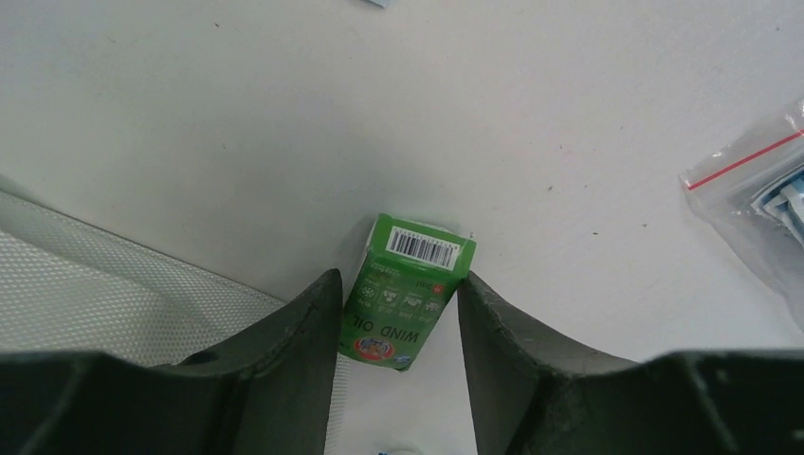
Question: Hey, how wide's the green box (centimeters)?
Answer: 3 cm

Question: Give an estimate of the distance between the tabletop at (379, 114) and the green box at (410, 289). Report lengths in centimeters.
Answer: 6 cm

